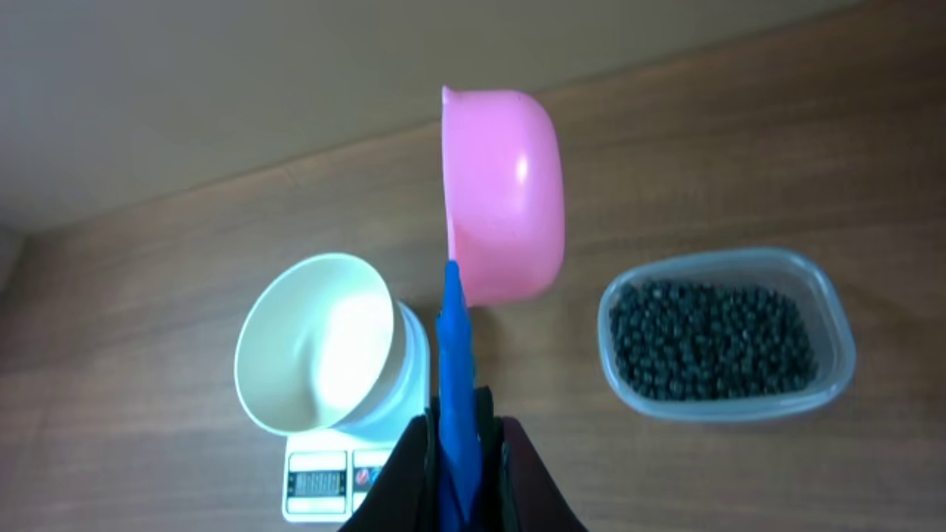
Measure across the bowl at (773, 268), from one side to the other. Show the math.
Physical size ≈ 12.4 cm
Opposite edges: (716, 251), (735, 421)
Size in pixels = √((735 - 716)² + (421 - 251)²) = 171 px
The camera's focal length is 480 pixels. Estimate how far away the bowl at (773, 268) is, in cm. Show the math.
Depth = focal length × physical size / size in pixels = 480 × 12.4 / 171 = 34.8 cm
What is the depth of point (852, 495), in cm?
33.3
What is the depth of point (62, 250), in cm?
83.2
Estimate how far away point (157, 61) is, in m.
0.554
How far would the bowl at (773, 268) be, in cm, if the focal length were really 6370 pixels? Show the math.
Depth = focal length × physical size / size in pixels = 6370 × 12.4 / 171 = 461.9 cm
